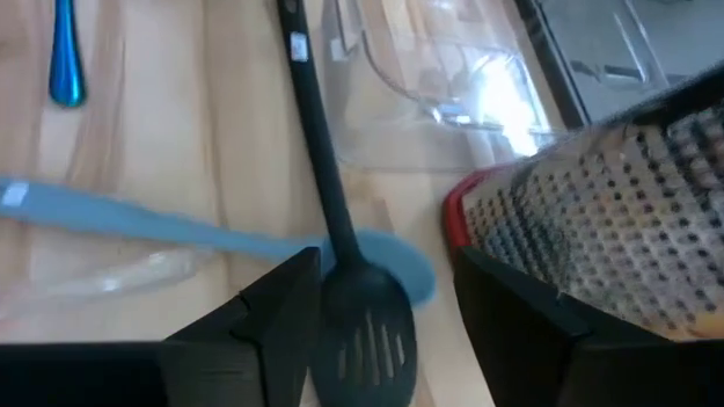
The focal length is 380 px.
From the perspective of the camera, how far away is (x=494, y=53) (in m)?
0.400

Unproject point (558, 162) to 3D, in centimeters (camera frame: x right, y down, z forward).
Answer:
(11.0, -2.3, 21.0)

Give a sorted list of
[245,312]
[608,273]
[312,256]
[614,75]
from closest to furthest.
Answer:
[245,312] → [312,256] → [608,273] → [614,75]

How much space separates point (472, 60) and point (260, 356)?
387 mm

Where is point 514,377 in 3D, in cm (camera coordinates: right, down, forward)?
(3.0, 3.4, 7.4)

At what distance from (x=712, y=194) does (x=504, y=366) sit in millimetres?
139

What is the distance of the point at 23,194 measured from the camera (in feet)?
0.655

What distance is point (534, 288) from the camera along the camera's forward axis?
0.246ft

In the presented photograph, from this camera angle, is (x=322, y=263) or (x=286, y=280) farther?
(x=322, y=263)

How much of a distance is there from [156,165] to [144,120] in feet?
0.113

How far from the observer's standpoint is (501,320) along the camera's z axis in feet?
0.256

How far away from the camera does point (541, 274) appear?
227 millimetres

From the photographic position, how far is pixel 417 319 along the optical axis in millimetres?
268

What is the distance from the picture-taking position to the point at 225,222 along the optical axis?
0.247m

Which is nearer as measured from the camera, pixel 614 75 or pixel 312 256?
pixel 312 256

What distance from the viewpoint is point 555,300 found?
0.070m

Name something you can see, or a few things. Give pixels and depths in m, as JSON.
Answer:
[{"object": "grey-blue spoon", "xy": [167, 222], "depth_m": 0.220}, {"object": "black slotted spatula", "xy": [360, 326], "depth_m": 0.231}]

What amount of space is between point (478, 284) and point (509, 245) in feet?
0.565
